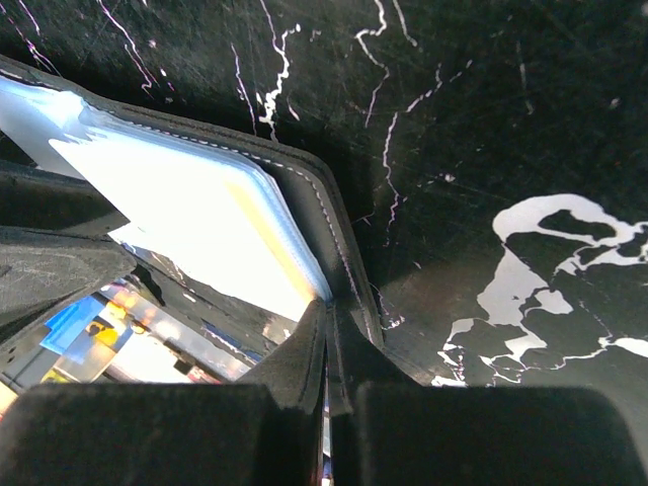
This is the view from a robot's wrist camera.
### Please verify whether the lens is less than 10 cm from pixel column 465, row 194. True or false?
True.

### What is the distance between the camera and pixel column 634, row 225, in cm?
The camera is 6.4 cm from pixel column 634, row 225.

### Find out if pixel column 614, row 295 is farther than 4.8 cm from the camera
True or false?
True.

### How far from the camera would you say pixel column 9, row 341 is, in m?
It's roughly 0.148 m from the lens.

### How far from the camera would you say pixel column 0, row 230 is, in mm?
133 mm from the camera.

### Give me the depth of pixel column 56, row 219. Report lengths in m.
It's roughly 0.161 m from the lens.

